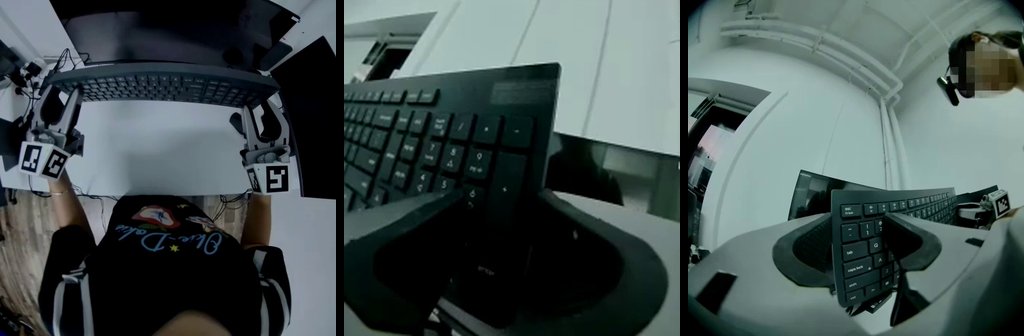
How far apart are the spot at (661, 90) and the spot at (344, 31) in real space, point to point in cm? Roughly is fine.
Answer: About 257 cm.
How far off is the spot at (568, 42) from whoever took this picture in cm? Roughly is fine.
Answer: About 67 cm.
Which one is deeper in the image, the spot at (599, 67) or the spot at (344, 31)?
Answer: The spot at (344, 31).
